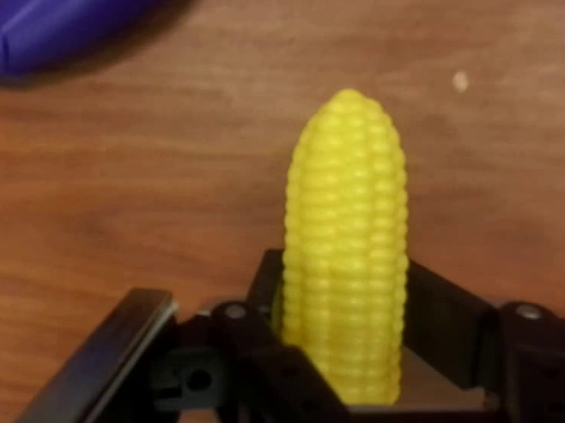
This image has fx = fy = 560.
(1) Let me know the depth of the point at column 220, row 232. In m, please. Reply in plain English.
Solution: The depth of the point at column 220, row 232 is 0.190 m.
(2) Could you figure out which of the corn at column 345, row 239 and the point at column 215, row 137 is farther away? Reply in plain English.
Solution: Between the point at column 215, row 137 and the corn at column 345, row 239, the one that lies farther from the camera is the point at column 215, row 137.
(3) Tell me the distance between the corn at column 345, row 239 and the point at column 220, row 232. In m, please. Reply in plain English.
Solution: As the crow flies, the corn at column 345, row 239 to the point at column 220, row 232 is 0.058 m.
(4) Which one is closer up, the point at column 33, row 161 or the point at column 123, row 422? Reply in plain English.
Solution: The point at column 33, row 161 and the point at column 123, row 422 differ in depth, and the closer of them is the point at column 123, row 422.
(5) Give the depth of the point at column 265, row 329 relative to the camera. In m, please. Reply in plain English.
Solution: Looking through the camera, the point at column 265, row 329 is about 0.118 m away.
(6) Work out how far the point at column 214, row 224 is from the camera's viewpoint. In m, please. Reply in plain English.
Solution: From the viewpoint of this photo, the point at column 214, row 224 is 0.190 m away.
